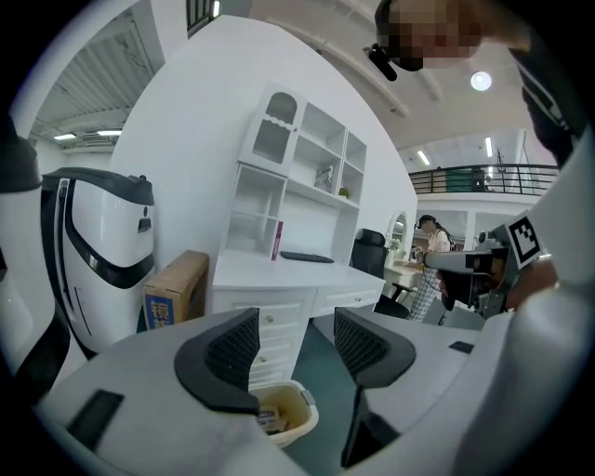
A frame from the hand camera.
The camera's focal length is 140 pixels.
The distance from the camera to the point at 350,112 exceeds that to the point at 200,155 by 1.7 ft.
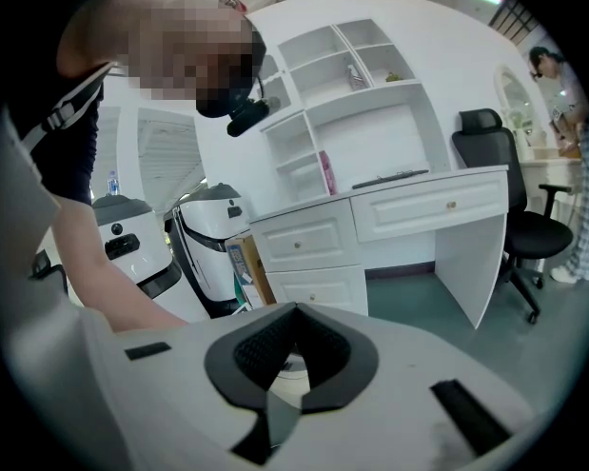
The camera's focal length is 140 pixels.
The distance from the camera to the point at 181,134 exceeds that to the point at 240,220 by 2.4 ft.
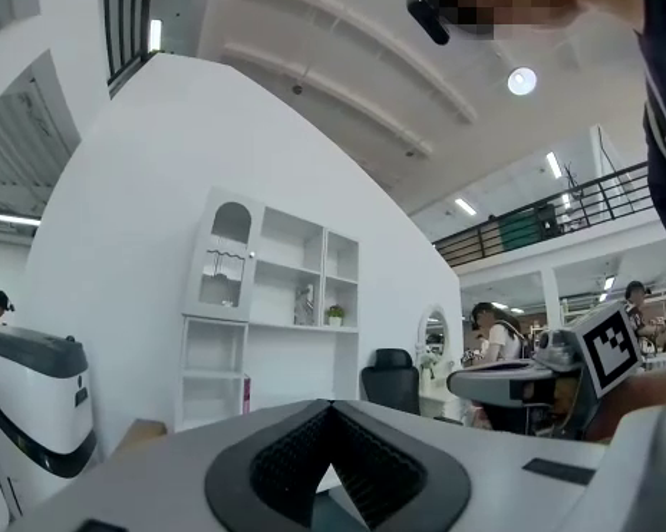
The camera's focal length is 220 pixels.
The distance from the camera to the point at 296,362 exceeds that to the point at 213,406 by 1.2 ft.
